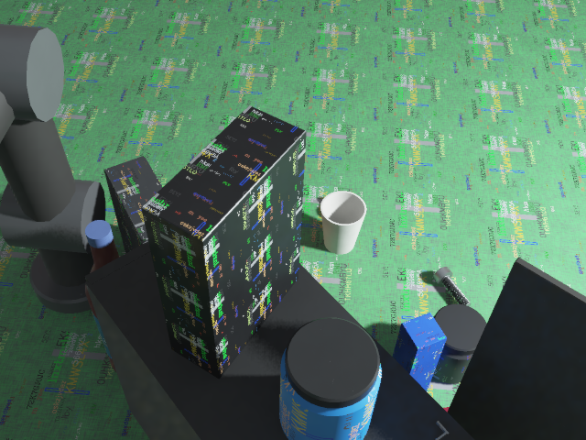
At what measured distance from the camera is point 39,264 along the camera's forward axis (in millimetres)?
1120

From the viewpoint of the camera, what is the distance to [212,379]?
2.245 ft

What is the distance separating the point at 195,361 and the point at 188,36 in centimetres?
106.8

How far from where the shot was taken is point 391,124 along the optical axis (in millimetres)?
1411

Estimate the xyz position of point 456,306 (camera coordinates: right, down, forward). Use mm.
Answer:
(239, 126, 1013)

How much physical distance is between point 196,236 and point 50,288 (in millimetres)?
657

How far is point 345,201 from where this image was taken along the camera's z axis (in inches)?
46.28

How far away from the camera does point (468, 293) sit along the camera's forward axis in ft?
3.76

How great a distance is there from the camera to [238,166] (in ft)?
1.86

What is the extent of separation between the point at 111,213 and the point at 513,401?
775 mm

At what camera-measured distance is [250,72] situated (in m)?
1.51

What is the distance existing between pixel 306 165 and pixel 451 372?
501mm

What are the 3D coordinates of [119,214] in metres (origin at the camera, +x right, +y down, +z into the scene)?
(-0.266, -0.008, 1.064)

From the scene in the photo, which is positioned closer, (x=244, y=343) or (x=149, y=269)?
(x=244, y=343)

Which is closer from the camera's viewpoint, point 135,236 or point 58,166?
point 58,166

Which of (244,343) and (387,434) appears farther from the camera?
(244,343)

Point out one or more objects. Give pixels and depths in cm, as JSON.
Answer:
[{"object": "box", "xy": [419, 347], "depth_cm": 87.6}, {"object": "bolt", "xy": [446, 280], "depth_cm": 113.8}]

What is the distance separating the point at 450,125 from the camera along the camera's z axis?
4.640ft
